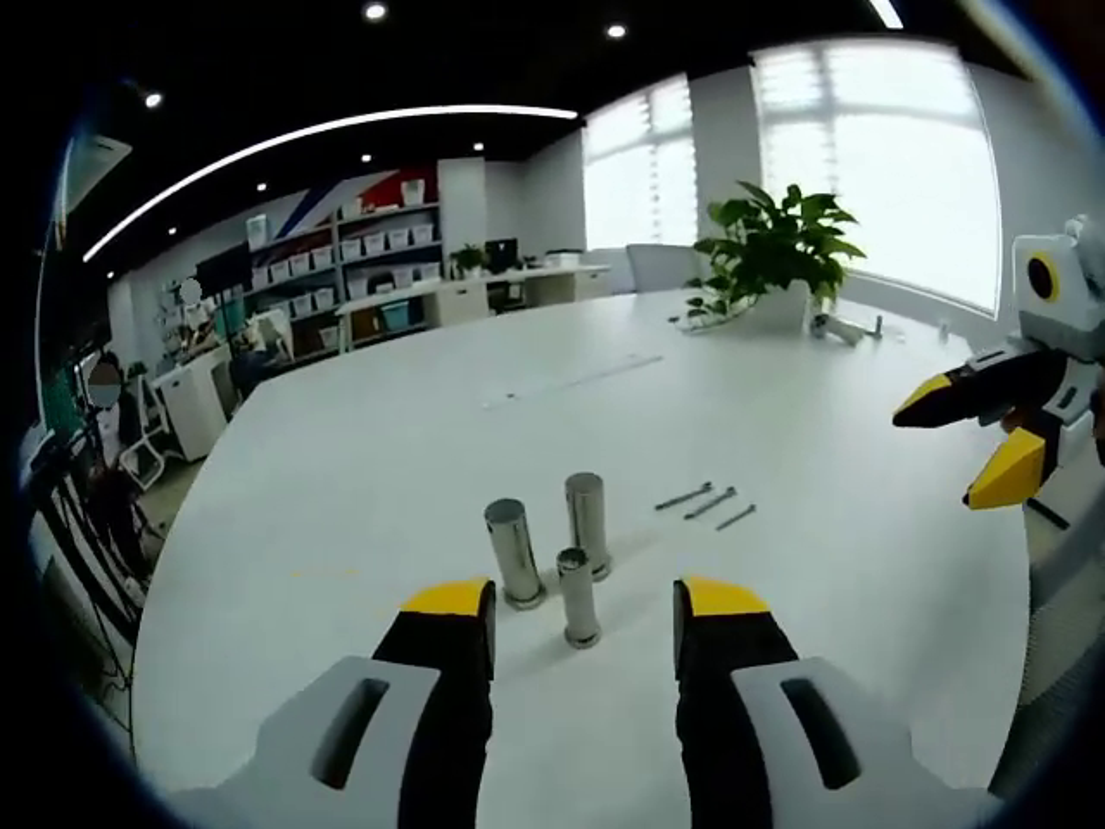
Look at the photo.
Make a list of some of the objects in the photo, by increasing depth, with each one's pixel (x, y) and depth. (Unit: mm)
1. silver metal cylinder: [582, 631], 157 mm
2. silver metal cylinder: [506, 522], 159 mm
3. silver metal cylinder: [584, 491], 177 mm
4. green potted plant: [782, 254], 638 mm
5. white chair: [653, 268], 1336 mm
6. white storage bin: [299, 263], 3429 mm
7. white storage bin: [323, 256], 3562 mm
8. white storage bin: [373, 242], 3836 mm
9. white storage bin: [413, 192], 3910 mm
10. white storage bin: [397, 239], 3994 mm
11. white storage bin: [404, 275], 4188 mm
12. white storage bin: [427, 272], 4298 mm

